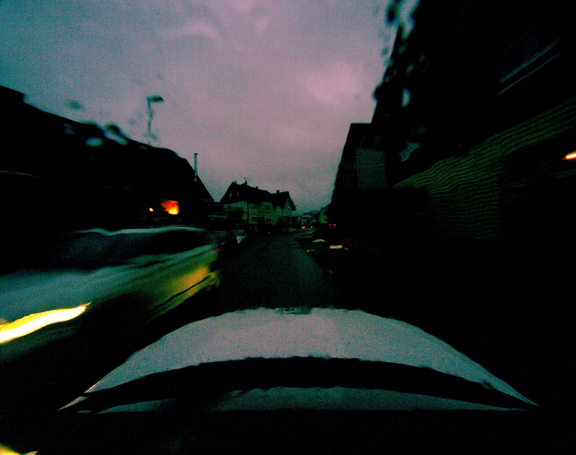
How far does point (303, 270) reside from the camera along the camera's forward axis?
7.58m

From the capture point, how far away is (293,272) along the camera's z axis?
297 inches

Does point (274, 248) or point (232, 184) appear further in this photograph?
point (232, 184)

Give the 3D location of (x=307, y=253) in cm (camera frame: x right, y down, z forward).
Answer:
(89, 160, 1288)

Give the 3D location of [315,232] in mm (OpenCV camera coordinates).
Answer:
(3163, 799, 29744)

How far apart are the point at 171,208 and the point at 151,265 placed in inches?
788

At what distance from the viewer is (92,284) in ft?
8.23

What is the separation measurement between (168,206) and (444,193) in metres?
21.4

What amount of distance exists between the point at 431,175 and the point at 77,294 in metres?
10.1

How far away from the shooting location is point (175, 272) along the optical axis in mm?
3507

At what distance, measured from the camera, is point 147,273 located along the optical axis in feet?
9.72

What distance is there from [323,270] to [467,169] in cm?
549

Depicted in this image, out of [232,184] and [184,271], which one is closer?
[184,271]

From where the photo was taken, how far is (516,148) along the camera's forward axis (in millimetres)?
5248

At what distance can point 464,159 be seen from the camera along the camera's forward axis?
679cm

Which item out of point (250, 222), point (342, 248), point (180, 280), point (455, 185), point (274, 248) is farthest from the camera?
point (250, 222)

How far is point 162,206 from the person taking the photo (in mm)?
19982

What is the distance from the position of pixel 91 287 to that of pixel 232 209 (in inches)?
1812

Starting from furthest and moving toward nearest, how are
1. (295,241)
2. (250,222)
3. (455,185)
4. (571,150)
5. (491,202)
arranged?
(250,222) > (295,241) > (455,185) > (491,202) > (571,150)

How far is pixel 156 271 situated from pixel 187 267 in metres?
0.70

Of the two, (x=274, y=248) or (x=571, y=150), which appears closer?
(x=571, y=150)

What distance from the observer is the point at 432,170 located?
8217mm

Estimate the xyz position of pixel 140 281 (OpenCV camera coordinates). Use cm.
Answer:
(-195, 70, 277)
